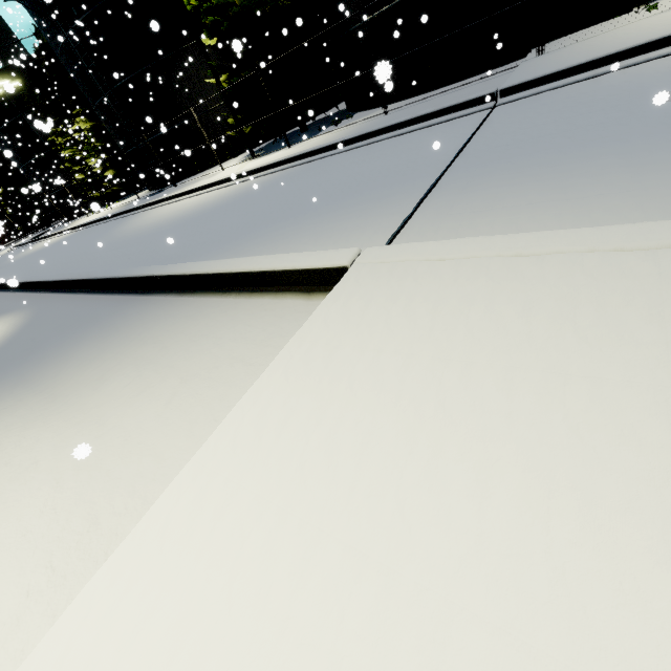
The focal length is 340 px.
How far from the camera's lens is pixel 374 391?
2227 mm

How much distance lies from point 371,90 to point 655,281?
1685 centimetres

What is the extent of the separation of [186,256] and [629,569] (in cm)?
849

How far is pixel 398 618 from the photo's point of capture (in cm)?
131

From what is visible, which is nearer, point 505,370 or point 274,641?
point 274,641

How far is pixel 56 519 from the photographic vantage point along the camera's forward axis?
9.16ft

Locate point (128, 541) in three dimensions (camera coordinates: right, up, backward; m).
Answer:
(-1.25, -1.25, -2.03)

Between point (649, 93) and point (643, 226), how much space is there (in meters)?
4.80

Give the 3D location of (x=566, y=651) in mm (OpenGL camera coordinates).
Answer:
(758, -1037, -1101)

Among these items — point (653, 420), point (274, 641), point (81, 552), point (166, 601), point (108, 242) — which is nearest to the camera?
point (274, 641)

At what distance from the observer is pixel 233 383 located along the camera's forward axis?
3.70 m

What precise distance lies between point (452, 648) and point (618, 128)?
6295mm

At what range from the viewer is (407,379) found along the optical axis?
2.21m

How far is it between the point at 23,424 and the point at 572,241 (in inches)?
252

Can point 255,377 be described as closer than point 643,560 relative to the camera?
No

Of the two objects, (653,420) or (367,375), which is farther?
(367,375)

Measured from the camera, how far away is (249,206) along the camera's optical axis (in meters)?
9.64

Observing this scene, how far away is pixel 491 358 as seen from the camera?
2094 millimetres

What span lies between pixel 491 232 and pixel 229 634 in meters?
4.01

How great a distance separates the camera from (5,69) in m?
29.0

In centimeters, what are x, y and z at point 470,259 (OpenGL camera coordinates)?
(121, 68, -300)

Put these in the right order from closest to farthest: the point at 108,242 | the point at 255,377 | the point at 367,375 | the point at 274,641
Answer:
the point at 274,641 < the point at 367,375 < the point at 255,377 < the point at 108,242

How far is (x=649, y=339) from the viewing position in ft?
5.93
